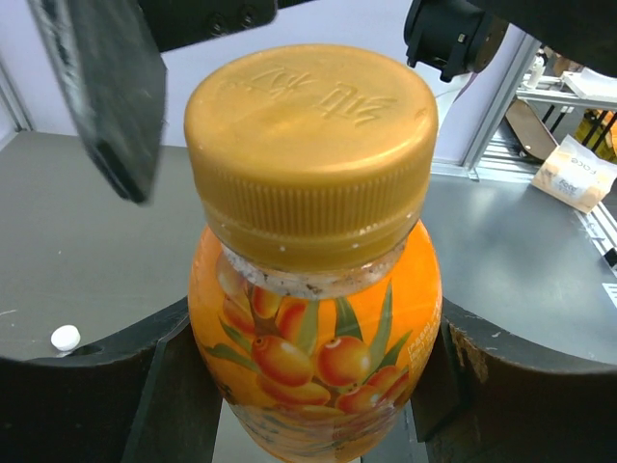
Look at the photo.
The white cap at pixel column 65, row 338 is the destination. Which way should the amber cap at pixel column 311, row 137 be pushed: left or right?
Answer: Left.
Toward the white cap at pixel column 65, row 338, does the amber cap at pixel column 311, row 137 need to move up or down in the image?
Answer: Down.
Relative position in the image: is the white cap at pixel column 65, row 338 right or left of the bottle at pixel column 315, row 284?
Answer: Left.
can you tell me if the amber cap at pixel column 311, row 137 is down or up from the bottle in the picture?
Answer: Up.
In the robot's view, is the amber cap at pixel column 311, row 137 wider than 7.2 cm? Reply YES or NO.
Answer: NO.
If the bottle were pushed to the white cap at pixel column 65, row 338, would it move closer to the viewer or farther from the viewer?
Answer: Farther.
